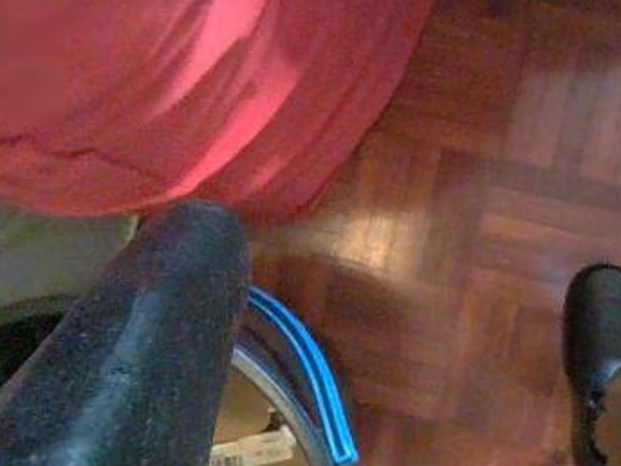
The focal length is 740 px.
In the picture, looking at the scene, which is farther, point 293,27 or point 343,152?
point 343,152

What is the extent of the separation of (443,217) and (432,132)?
0.079m

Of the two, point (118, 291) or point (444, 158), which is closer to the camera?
point (118, 291)

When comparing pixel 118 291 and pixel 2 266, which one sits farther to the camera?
pixel 2 266

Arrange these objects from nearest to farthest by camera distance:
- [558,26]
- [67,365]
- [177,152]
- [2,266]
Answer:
[67,365] < [177,152] < [2,266] < [558,26]

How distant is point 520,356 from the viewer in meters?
0.648

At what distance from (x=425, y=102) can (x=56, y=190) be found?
1.278 ft

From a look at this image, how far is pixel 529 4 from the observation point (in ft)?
2.097

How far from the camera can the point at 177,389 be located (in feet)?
0.235

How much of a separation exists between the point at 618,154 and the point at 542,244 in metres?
0.108

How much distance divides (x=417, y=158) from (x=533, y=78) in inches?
5.07

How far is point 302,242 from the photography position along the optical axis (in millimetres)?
686

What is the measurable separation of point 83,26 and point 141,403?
0.693ft

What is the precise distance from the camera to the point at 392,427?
2.202 ft

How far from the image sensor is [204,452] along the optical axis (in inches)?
3.38

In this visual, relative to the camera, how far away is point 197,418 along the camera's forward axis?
7.8cm

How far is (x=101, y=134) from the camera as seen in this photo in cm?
32.1

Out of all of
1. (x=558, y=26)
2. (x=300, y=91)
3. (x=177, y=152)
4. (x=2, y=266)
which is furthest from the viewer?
(x=558, y=26)

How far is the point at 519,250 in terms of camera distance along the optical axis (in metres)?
0.647

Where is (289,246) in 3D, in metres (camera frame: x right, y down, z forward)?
(-0.019, 0.012, 0.688)

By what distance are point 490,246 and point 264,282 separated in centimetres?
21.2

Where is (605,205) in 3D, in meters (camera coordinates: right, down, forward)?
(0.267, -0.025, 0.631)

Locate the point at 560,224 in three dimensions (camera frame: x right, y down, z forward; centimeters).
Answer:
(22.6, -0.7, 63.9)
